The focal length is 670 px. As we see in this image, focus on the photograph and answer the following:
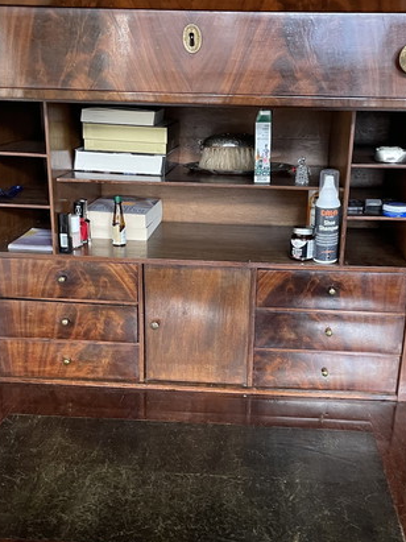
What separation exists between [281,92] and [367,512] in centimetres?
69

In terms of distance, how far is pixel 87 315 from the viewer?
1378mm

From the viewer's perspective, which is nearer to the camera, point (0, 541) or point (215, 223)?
point (0, 541)

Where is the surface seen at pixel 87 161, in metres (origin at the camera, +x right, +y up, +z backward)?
(-0.24, 0.22, -1.41)

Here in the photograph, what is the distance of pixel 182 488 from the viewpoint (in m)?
1.07

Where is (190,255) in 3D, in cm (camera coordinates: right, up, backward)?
(-2, 3, -134)

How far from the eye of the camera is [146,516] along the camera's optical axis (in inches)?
39.5

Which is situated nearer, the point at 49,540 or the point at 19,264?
the point at 49,540

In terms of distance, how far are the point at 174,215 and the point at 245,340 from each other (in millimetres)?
385

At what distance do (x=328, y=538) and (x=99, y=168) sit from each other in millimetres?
854

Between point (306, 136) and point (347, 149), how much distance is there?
0.27 metres

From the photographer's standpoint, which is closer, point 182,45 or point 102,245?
point 182,45

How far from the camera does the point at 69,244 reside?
4.46ft

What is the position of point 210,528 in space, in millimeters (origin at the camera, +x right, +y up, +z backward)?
(11, -385, -977)

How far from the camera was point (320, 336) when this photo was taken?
1341 mm

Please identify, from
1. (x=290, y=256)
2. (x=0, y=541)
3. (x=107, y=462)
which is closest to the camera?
(x=0, y=541)

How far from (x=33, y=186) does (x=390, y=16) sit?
33.4 inches

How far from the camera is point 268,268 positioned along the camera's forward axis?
4.29ft

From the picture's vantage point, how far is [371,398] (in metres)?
1.35

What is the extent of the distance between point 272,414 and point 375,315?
283 millimetres

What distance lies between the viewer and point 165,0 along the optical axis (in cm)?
109

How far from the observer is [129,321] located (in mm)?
1370

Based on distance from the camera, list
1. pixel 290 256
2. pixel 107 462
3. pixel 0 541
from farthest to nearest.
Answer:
pixel 290 256 > pixel 107 462 > pixel 0 541
